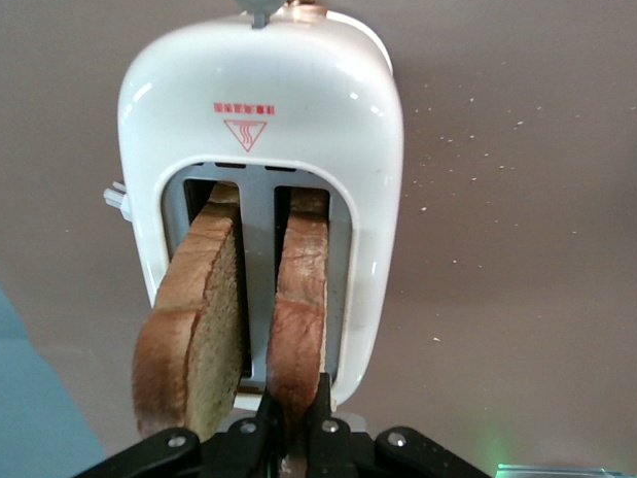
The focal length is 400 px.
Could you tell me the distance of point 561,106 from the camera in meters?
0.296

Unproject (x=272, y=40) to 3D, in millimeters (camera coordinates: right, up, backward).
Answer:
(-17, 73, -147)

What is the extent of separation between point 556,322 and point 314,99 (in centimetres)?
37.7

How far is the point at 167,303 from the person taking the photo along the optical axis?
0.493ft

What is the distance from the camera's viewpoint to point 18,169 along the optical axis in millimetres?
358

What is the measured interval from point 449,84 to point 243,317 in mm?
223

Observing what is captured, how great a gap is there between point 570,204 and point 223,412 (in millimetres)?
318

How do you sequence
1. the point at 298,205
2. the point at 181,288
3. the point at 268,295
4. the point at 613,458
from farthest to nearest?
the point at 613,458 → the point at 268,295 → the point at 298,205 → the point at 181,288

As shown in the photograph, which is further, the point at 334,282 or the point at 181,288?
the point at 334,282

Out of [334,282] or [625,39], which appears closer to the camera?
[334,282]

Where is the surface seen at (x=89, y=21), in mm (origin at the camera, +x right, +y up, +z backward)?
(-167, 158, -292)

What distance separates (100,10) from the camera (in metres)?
0.288

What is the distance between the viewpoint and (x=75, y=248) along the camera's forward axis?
39.9 cm

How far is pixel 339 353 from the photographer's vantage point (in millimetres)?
219

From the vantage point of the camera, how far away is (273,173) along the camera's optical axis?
0.170 meters

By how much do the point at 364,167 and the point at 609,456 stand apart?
0.586 meters

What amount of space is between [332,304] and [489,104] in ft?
0.674

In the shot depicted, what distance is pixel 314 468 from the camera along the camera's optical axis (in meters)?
0.091

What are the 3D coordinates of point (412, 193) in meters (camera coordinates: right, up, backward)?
(0.080, 0.039, -0.341)

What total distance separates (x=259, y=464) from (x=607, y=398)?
0.508 metres

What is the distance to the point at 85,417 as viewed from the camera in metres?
0.548

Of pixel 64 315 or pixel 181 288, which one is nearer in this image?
pixel 181 288

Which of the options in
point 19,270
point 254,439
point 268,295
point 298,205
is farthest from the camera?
point 19,270
